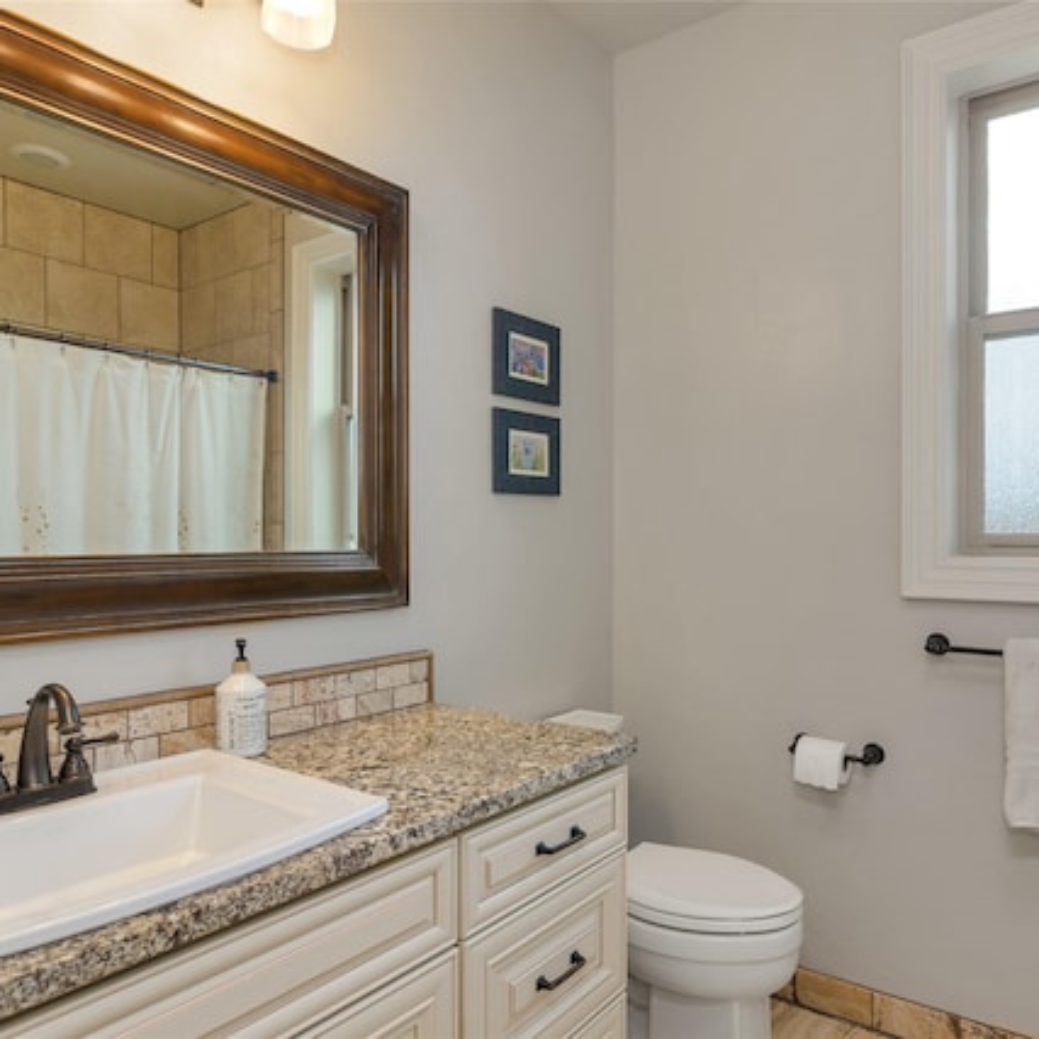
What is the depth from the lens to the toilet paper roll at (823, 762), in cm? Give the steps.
Edge pixels: (820, 737), (820, 789)
Actual size across the view ≈ 13.4 cm
Size in pixels = 789 − 737 = 52 px
Focal length ≈ 800 px
Depth = focal length × actual size ÷ size in pixels = 800 × 13.4 ÷ 52 = 206.2 cm
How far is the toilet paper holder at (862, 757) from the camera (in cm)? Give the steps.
Edge pixels: (790, 742), (885, 756)
Actual size across the view ≈ 24.9 cm
Size in pixels = √((885 − 790)² + (756 − 742)²) = 96 px
Depth = focal length × actual size ÷ size in pixels = 800 × 24.9 ÷ 96 = 207.5 cm
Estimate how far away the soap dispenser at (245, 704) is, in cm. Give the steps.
Edge pixels: (242, 637), (242, 757)
Actual size across the view ≈ 20.2 cm
Size in pixels = 757 − 637 = 120 px
Depth = focal length × actual size ÷ size in pixels = 800 × 20.2 ÷ 120 = 134.7 cm
